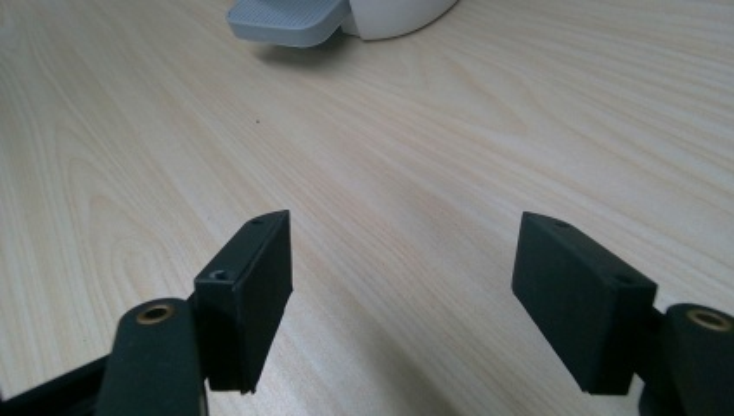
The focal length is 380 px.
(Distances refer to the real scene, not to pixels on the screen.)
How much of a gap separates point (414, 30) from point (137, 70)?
19.3 cm

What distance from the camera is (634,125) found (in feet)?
0.51

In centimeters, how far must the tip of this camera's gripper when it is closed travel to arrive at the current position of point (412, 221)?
4.2

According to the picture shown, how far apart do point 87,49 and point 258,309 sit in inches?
12.80

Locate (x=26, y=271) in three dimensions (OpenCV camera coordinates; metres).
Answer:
(-0.165, 0.031, 0.181)

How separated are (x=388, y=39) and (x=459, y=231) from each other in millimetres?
134

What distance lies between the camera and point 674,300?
119 mm

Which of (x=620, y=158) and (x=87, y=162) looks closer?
(x=620, y=158)

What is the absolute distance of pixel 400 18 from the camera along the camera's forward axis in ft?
0.68

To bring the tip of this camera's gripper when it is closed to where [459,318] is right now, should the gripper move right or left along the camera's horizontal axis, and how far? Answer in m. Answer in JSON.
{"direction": "right", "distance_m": 0.023}

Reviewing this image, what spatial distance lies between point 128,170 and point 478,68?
196mm

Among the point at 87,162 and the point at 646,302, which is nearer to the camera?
the point at 646,302

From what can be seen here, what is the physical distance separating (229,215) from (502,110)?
13.7 centimetres

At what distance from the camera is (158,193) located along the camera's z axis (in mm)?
192

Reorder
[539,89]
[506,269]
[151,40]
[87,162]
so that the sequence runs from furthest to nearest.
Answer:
1. [151,40]
2. [87,162]
3. [539,89]
4. [506,269]

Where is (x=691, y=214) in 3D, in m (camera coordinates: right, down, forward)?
(0.115, 0.002, 0.133)

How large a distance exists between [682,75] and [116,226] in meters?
0.27

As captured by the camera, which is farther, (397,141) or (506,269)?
(397,141)

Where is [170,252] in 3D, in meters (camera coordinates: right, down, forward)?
(-0.089, 0.020, 0.170)

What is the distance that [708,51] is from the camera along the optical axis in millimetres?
169

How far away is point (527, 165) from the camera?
0.16 m

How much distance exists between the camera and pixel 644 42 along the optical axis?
18.0 cm

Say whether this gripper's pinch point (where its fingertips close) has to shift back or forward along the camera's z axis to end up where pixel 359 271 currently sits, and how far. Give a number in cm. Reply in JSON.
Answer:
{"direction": "forward", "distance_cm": 3.4}

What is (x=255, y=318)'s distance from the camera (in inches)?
2.94

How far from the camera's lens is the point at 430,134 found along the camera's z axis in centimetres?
17.6

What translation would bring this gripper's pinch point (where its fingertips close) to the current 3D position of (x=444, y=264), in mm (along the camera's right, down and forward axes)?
(20, 15, 29)

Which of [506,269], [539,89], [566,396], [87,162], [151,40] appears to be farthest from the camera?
[151,40]
